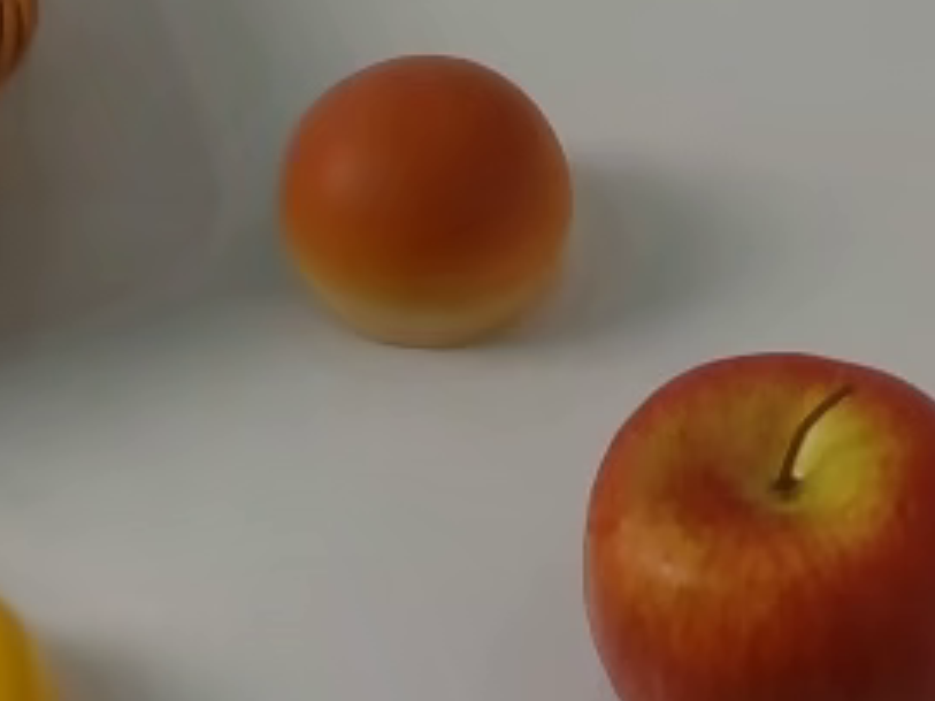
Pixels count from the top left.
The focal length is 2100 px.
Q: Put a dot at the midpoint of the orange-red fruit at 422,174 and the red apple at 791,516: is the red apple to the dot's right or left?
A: Right
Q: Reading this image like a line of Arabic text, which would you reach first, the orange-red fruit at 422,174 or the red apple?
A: The red apple
